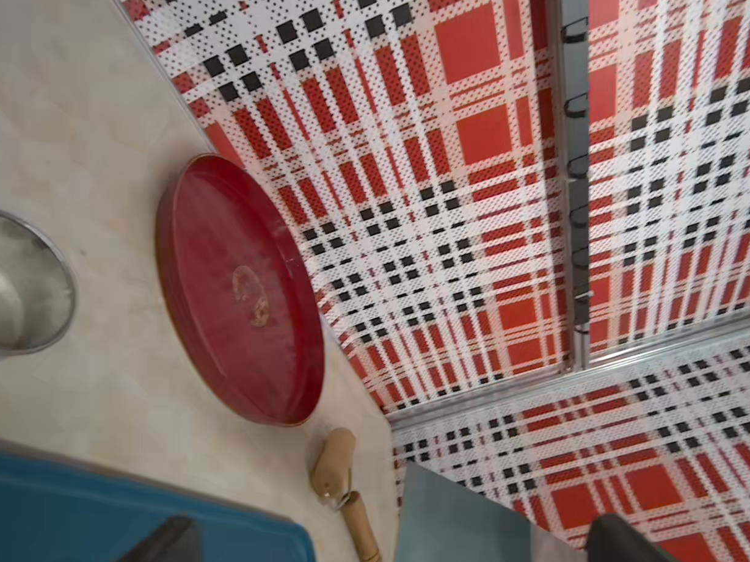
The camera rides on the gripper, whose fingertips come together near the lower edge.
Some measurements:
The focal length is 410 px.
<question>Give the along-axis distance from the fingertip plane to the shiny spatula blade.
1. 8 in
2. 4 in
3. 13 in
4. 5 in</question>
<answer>4</answer>
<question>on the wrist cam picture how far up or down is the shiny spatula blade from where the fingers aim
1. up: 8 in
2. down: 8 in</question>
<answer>2</answer>
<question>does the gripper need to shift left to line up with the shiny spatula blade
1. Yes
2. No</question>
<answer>2</answer>
